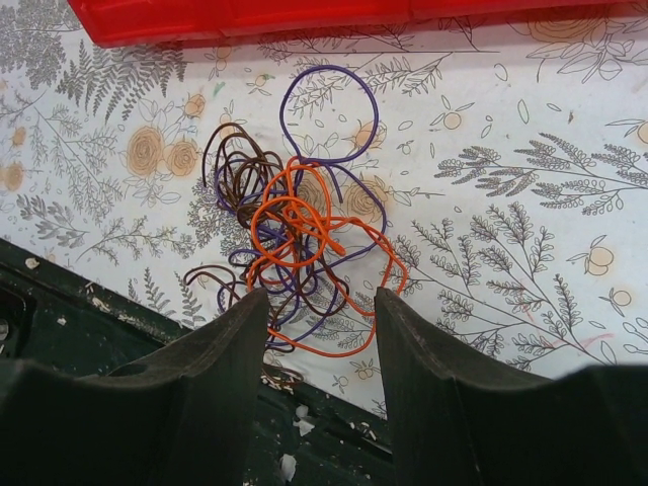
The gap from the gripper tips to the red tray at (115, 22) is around 26.2 centimeters.
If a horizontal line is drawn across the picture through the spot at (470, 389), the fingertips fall above it.
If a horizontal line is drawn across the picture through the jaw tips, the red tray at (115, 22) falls above it.
